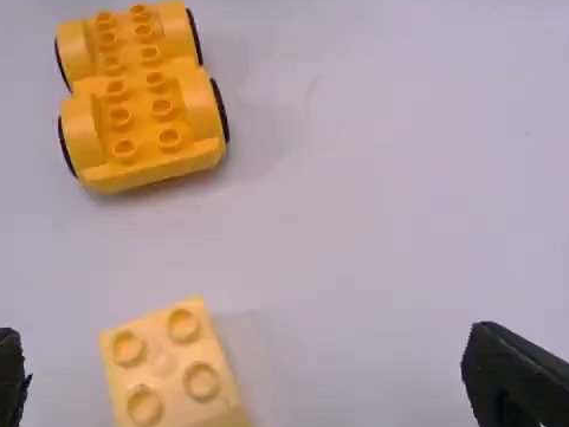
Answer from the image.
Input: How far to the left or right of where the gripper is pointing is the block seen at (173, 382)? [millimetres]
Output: Left 19 mm
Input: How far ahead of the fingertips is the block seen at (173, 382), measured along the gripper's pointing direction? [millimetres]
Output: 16 mm
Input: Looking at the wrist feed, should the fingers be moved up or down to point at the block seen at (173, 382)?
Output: Down
